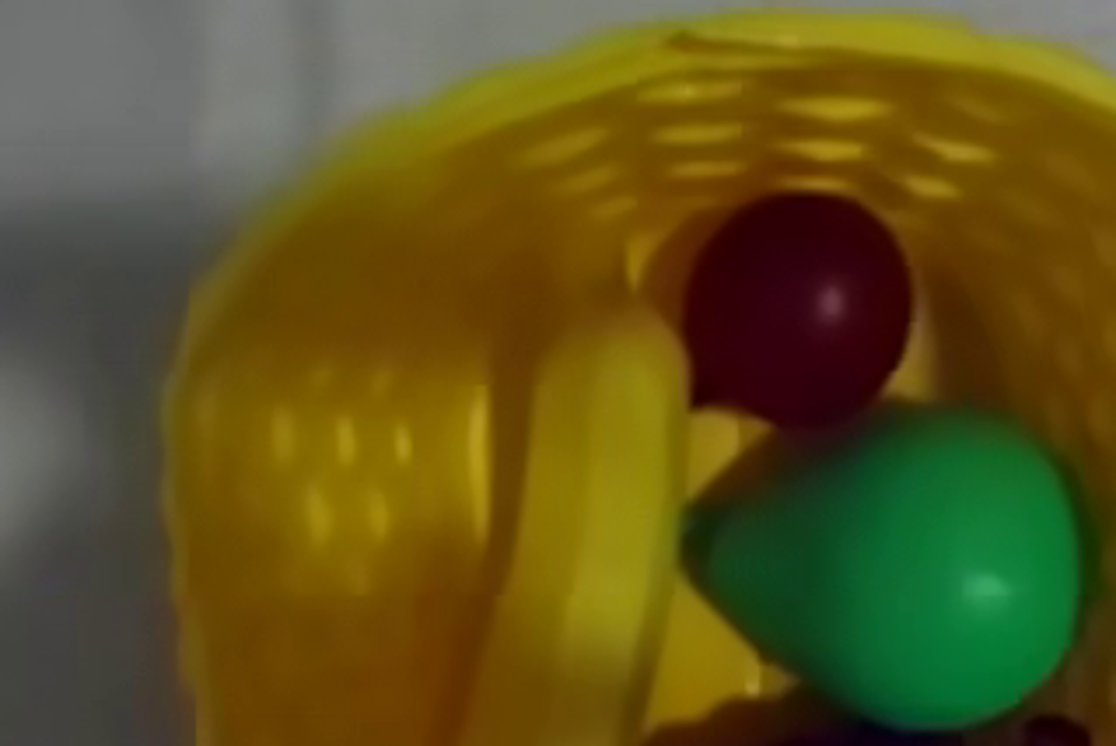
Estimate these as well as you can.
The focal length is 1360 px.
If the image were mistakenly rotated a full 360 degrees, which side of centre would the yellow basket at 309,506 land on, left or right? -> Left
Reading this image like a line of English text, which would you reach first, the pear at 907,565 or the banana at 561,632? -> The banana
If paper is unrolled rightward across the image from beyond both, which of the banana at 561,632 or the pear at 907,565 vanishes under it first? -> The banana
